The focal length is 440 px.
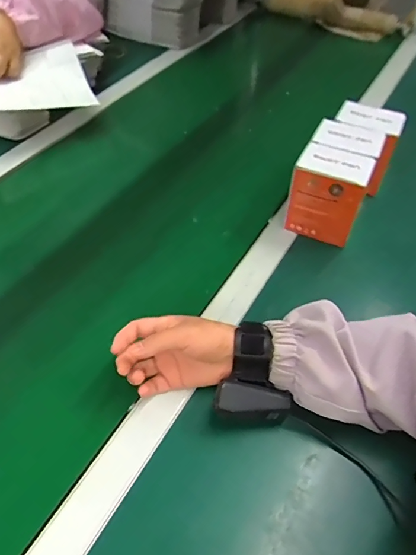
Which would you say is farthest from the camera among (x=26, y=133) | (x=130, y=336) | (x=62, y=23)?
(x=62, y=23)

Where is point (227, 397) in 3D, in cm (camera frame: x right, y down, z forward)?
(1.8, 10.8, 39.9)

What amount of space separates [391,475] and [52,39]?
2.854ft

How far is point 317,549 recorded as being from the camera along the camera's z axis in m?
0.36

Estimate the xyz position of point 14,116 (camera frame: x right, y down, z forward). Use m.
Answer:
(-0.317, -0.264, 0.723)

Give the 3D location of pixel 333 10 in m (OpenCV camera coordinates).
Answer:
(0.306, -0.649, 1.072)

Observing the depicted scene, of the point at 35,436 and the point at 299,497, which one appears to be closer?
the point at 299,497

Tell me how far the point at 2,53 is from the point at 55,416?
61.9 cm

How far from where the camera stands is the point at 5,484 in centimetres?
43.0

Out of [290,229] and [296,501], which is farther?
[290,229]

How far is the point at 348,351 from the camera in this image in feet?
1.30

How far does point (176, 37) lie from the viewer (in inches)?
39.83

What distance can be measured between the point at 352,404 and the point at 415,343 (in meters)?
0.08

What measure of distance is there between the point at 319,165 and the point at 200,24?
29.32 inches

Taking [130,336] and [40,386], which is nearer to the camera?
[130,336]

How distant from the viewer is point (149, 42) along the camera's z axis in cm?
107.6

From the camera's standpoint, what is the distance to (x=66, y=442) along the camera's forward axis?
462 millimetres

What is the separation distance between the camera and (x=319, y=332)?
1.312 feet

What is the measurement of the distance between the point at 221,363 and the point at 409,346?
16.9cm

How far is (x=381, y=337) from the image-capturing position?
403 millimetres

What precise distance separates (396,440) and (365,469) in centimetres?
3.9

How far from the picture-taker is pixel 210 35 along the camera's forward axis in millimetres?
1071

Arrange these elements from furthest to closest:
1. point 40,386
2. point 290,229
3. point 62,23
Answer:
point 62,23, point 290,229, point 40,386
